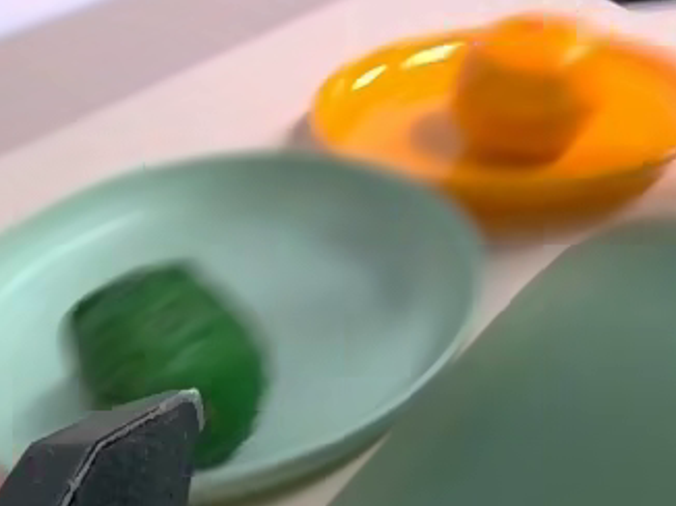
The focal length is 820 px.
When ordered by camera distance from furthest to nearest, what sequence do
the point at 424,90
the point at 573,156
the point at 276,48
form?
the point at 276,48 → the point at 424,90 → the point at 573,156

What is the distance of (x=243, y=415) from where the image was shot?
24.2cm

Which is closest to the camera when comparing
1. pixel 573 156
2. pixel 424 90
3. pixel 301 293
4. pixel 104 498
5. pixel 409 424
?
pixel 104 498

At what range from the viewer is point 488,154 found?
1.264 feet

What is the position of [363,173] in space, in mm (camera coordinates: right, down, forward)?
(11, -33, 347)

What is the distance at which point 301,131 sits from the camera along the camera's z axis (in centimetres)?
44.8

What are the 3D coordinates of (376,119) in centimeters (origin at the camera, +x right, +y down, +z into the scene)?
(2.1, -6.9, 43.7)

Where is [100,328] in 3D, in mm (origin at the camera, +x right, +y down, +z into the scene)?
(-70, 23, 248)

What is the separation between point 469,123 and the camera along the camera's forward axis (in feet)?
1.248

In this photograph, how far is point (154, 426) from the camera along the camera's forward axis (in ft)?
0.286

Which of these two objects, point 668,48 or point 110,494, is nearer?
point 110,494

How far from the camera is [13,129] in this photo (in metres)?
0.498

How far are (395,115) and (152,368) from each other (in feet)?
0.810

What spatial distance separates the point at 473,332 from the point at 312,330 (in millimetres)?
57

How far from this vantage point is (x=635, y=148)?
1.252 ft

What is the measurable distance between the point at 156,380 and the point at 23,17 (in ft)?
1.722

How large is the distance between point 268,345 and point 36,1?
0.494 metres

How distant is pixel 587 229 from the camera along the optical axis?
13.18 inches

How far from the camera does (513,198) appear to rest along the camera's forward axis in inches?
13.23

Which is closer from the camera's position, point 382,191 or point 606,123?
point 382,191

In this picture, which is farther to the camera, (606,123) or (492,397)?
(606,123)

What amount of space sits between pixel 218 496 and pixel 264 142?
250 millimetres
